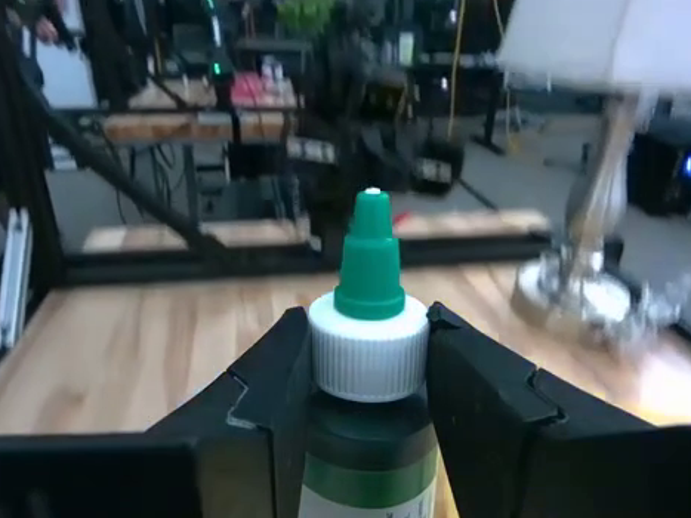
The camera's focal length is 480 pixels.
Looking at the spot at pixel x=554, y=65 and the spot at pixel x=434, y=173, the one further back is the spot at pixel x=434, y=173.
Seen from the camera, the spot at pixel x=258, y=193 lies at a depth of 259.3 cm.
The camera is separated from the spot at pixel x=212, y=459 by 3.9 cm.
The extra depth of the spot at pixel x=567, y=135 over the spot at pixel x=181, y=462 is 483.9 cm.
Along the camera's viewing axis, the spot at pixel x=225, y=253 is 61.6 cm out.
In the real scene, the spot at pixel x=225, y=253 and the spot at pixel x=181, y=462 are separated by 60.0 cm, point to point.
The real-world distance between the spot at pixel x=554, y=65 and the spot at pixel x=212, y=459 is approximately 43.5 cm.
